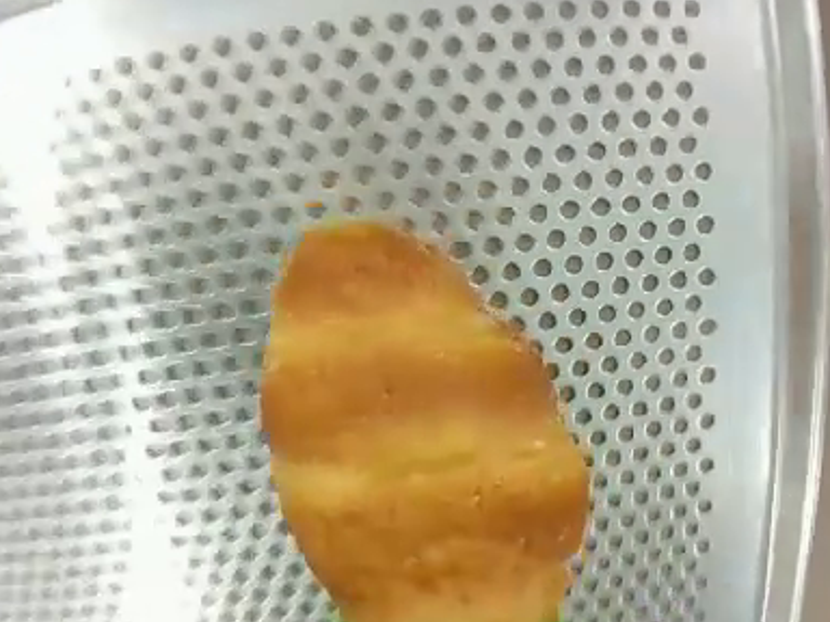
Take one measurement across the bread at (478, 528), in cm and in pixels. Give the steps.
Actual span ≈ 4.2 cm
Endpoints: (319, 577), (586, 496)
Span in pixels = √((586 - 319)² + (577 - 496)²) = 279 px
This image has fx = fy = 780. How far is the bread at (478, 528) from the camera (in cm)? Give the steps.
Depth = focal length · actual span / span in pixels = 780 · 4.2 / 279 = 11.7 cm
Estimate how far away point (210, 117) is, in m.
0.17
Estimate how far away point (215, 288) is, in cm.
18.8
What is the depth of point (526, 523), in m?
0.11
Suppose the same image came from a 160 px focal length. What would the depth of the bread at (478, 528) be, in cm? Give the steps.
Depth = focal length · actual span / span in pixels = 160 · 4.2 / 279 = 2.4 cm
